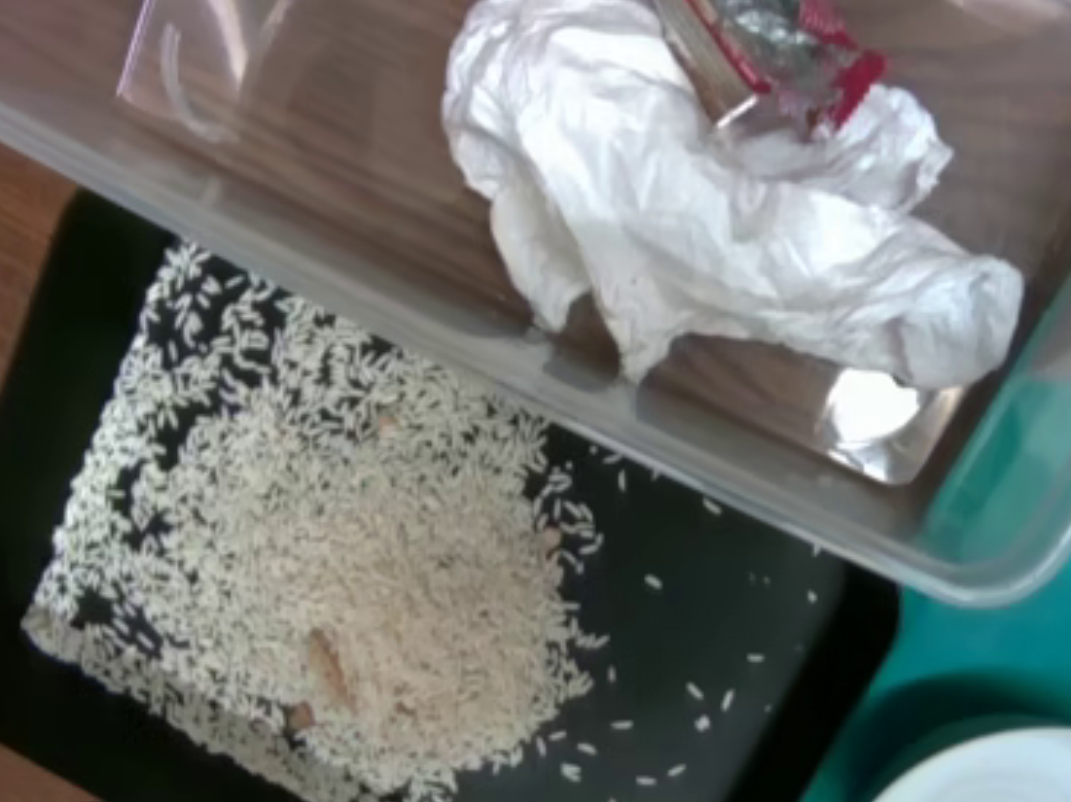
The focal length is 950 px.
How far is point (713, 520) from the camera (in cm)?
30.5
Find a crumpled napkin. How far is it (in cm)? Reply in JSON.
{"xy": [678, 214], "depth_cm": 24.1}
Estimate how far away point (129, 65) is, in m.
0.304
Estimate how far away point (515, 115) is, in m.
0.247
